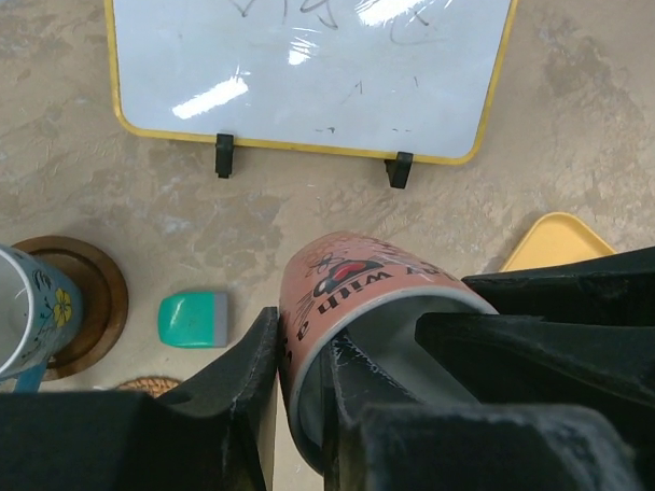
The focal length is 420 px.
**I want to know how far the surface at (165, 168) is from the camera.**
Approx. 35.3 centimeters

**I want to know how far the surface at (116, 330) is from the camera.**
Approx. 32.0 centimeters

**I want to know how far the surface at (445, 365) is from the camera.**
Approx. 12.8 centimeters

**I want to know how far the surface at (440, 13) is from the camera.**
Approx. 31.5 centimeters

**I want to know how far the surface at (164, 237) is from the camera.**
Approx. 34.4 centimeters

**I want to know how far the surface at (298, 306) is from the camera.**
Approx. 12.4 centimeters

